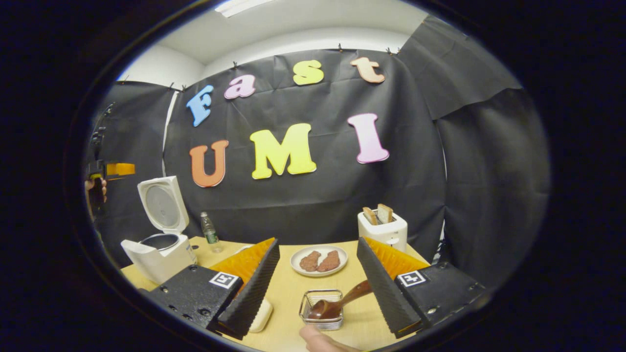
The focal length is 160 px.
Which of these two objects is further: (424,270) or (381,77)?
(381,77)

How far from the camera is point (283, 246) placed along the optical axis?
2.135 ft

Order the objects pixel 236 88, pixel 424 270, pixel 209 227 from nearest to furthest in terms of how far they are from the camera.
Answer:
pixel 424 270, pixel 209 227, pixel 236 88

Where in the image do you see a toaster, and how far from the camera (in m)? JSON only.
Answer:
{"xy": [382, 229], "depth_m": 0.375}

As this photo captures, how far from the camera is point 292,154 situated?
2.617 ft

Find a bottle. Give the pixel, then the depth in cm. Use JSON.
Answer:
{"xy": [209, 230], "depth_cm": 53.9}

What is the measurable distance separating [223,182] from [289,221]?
0.467 m

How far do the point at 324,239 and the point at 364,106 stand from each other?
84.6cm

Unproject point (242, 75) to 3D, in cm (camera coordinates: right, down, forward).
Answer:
(-54.3, -87.3, 80.6)

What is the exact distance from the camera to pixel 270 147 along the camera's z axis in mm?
812

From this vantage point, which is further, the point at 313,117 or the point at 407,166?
the point at 313,117

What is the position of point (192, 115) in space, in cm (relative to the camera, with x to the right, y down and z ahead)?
(-88.6, -52.1, 75.2)

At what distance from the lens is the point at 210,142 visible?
0.790 metres

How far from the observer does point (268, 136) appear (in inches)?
32.11

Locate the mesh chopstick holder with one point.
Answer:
(331,324)

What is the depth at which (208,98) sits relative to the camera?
30.73 inches

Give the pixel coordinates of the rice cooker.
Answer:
(159, 244)

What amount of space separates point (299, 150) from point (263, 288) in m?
0.761

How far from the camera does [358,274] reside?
0.380 metres

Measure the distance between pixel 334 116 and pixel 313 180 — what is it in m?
0.413

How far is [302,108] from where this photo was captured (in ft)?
2.635
